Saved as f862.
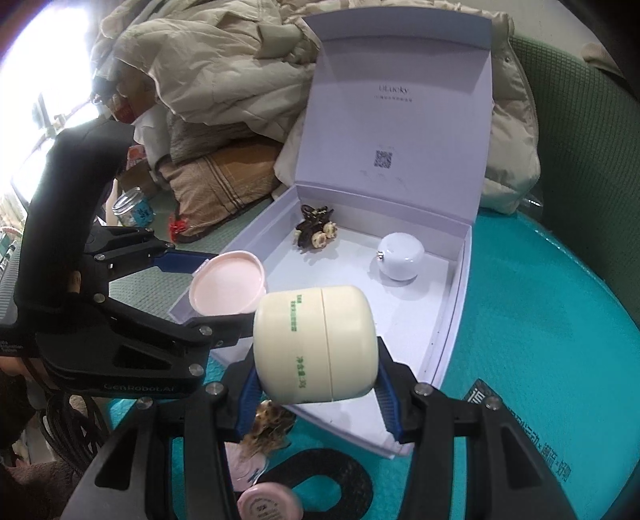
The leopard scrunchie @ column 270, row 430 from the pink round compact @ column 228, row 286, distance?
about 0.110 m

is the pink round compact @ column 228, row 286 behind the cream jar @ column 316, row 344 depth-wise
yes

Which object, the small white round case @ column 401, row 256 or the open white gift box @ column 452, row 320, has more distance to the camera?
the small white round case

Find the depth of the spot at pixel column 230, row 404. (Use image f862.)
about 0.072 m

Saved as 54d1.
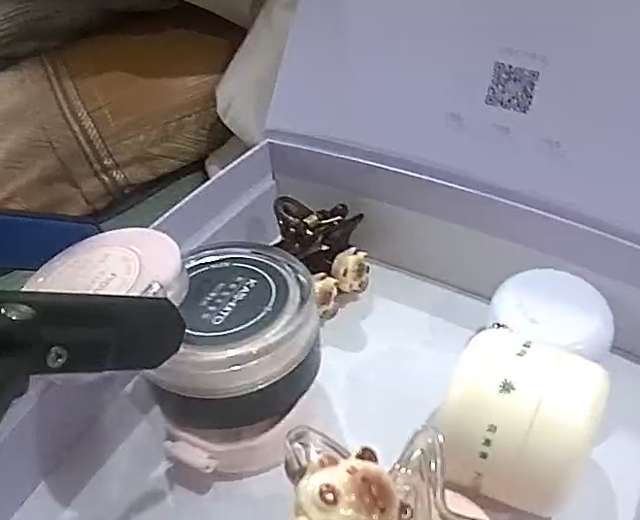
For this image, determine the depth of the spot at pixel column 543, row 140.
about 0.218 m

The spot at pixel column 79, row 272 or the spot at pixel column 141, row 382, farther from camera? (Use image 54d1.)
the spot at pixel column 141, row 382

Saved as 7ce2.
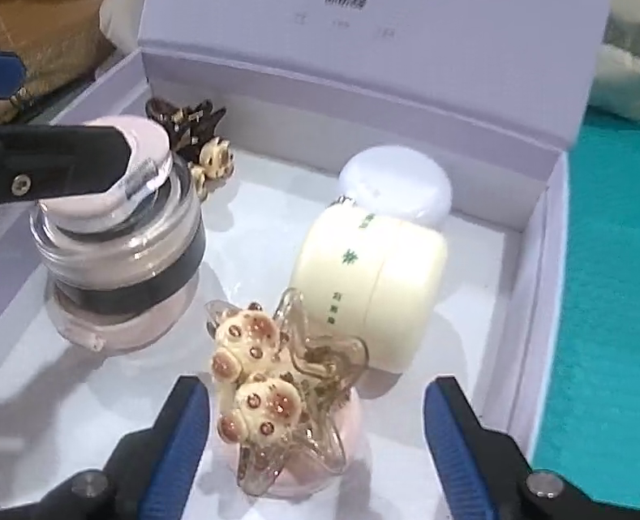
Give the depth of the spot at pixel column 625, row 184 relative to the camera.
about 0.257 m

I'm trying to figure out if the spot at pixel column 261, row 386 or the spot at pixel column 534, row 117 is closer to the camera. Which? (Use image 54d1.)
the spot at pixel column 261, row 386

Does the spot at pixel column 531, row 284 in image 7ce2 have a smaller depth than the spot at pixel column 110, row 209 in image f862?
yes

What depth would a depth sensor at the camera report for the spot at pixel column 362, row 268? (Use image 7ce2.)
about 0.155 m

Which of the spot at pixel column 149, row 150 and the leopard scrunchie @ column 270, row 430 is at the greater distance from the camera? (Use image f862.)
the spot at pixel column 149, row 150

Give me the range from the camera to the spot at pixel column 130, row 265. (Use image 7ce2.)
about 0.163 m

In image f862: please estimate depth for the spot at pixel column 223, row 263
about 0.173 m

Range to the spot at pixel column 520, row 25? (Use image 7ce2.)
about 0.176 m

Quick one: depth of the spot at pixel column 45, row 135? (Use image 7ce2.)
about 0.104 m

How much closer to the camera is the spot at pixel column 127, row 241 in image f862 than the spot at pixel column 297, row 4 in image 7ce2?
0.069 m

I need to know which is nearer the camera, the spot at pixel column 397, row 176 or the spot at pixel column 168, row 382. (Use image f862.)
the spot at pixel column 168, row 382

